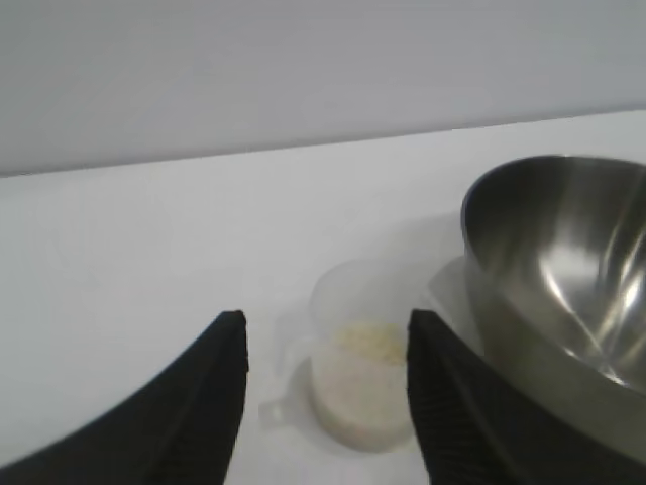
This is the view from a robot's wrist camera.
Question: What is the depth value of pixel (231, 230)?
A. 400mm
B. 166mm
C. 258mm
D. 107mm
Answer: A. 400mm

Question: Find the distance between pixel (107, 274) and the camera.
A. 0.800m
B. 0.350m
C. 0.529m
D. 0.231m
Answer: B. 0.350m

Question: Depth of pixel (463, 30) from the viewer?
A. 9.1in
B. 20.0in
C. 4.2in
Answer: B. 20.0in

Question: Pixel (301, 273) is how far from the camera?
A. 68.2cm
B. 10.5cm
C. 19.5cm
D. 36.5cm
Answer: D. 36.5cm

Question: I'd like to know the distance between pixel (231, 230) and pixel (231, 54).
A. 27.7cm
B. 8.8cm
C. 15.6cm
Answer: C. 15.6cm

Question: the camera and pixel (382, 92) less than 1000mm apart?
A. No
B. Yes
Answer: B. Yes

